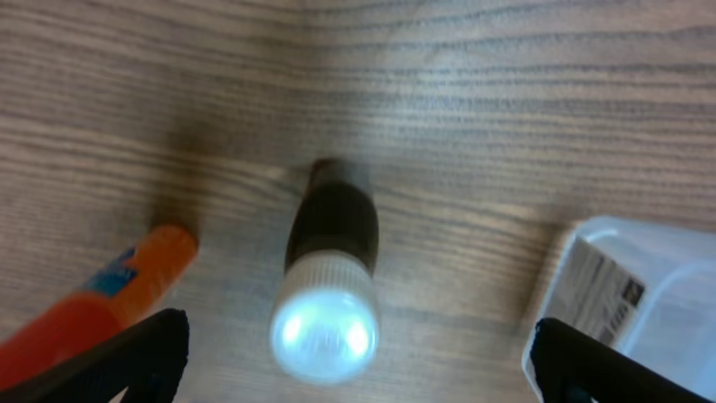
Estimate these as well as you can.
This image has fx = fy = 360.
Prompt: Depth of the spot at column 123, row 33 minus depth of the spot at column 561, row 358?
Response: ~85 mm

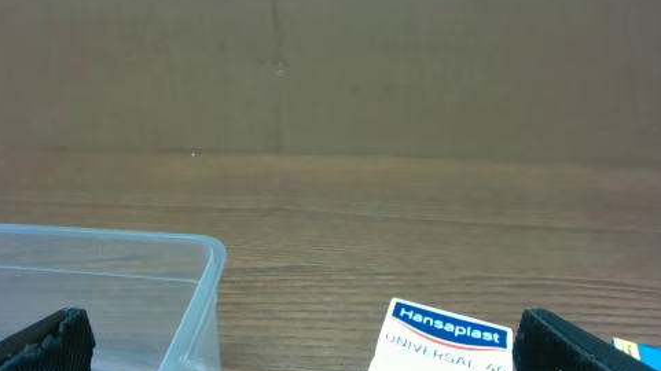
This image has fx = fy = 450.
Prompt: Depth of the spot at column 654, row 128 minus depth of the spot at column 138, row 364?
Response: ~291 mm

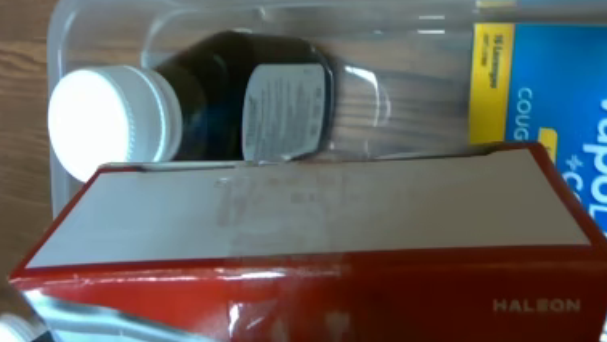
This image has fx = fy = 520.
Prompt: Depth of the spot at column 63, row 154 minus depth of the spot at column 137, row 174?
Response: ~55 mm

